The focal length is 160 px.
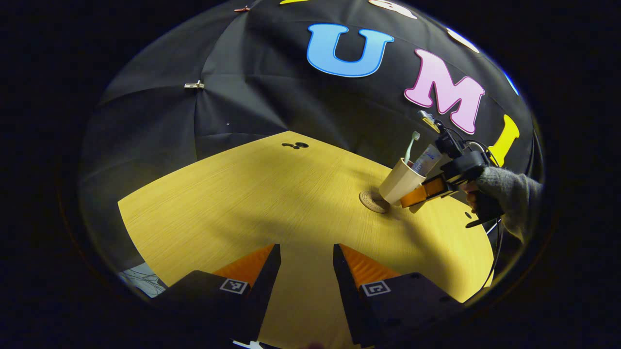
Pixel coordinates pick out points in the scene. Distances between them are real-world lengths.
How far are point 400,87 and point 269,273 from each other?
0.659 meters

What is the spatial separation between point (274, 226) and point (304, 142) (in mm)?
473

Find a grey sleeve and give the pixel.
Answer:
[504, 186]

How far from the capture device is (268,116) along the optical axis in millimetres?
647

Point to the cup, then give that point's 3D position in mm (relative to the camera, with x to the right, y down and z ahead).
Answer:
(400, 180), at (192, 5, 288)

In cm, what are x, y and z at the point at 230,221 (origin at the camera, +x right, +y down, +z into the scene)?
(-12.8, 8.0, 21.9)

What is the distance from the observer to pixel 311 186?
1.199 feet

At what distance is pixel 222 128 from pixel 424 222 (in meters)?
0.870

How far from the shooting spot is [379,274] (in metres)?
0.084

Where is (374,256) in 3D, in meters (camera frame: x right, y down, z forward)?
(0.112, 0.153, 0.221)

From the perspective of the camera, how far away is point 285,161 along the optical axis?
0.444 metres

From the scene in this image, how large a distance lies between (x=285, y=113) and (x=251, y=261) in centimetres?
68.4

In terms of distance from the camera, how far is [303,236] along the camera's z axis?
23.5cm

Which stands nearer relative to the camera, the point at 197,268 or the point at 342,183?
the point at 197,268

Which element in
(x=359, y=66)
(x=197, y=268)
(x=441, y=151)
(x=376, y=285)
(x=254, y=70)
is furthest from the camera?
(x=254, y=70)

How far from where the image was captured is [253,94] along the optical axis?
57.0cm

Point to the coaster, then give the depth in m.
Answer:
[371, 200], 0.368 m

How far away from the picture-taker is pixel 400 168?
28.8 centimetres

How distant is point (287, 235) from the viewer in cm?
22.8

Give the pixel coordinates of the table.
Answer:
[242, 203]

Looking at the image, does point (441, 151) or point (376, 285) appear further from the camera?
point (441, 151)
